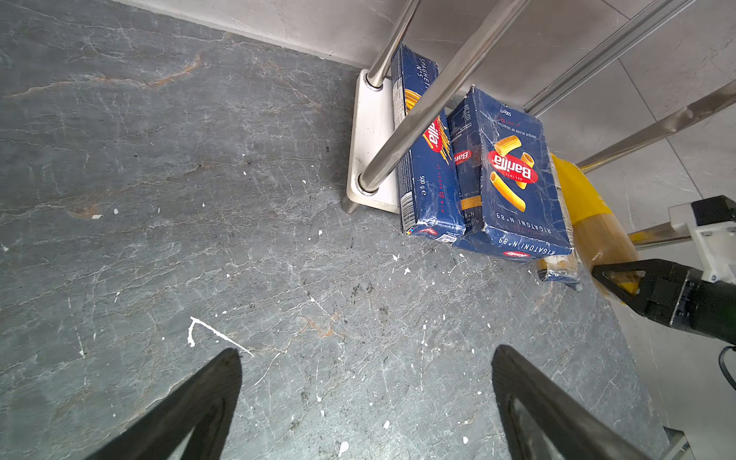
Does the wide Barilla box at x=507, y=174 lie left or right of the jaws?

right

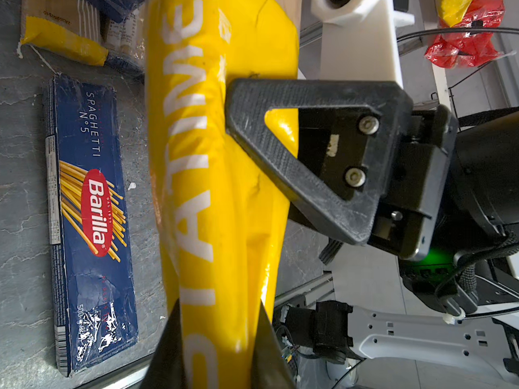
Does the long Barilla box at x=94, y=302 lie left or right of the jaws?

left

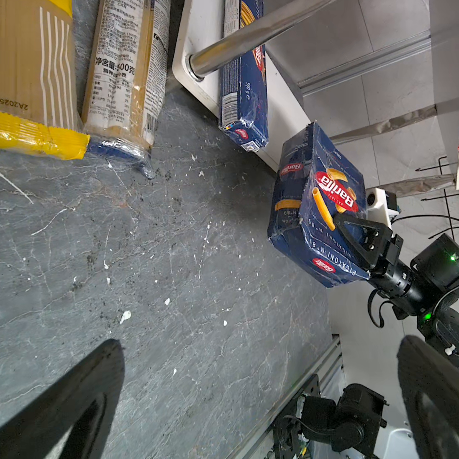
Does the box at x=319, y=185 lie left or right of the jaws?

right

